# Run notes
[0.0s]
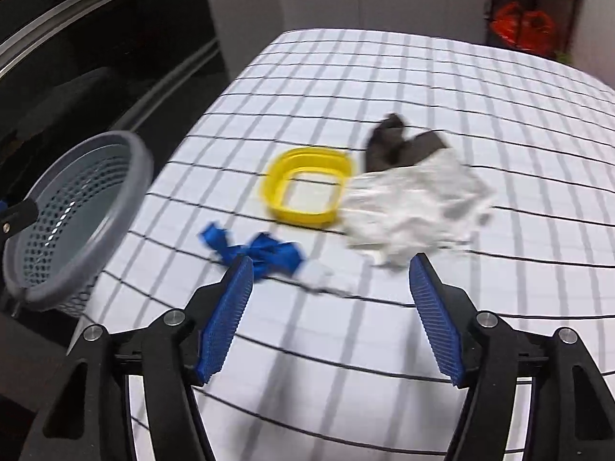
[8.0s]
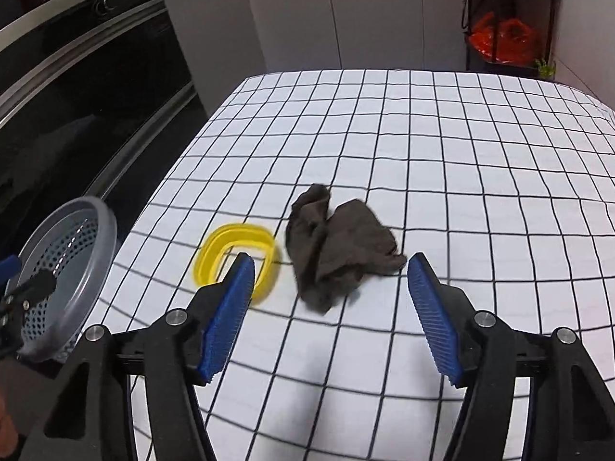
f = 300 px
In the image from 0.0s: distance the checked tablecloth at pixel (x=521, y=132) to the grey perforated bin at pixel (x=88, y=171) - 0.61 m.
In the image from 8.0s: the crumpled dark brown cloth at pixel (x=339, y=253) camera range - 0.21 m.
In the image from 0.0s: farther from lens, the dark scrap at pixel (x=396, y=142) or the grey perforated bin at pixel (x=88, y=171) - The grey perforated bin.
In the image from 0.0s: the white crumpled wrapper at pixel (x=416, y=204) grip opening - 0.06 m.
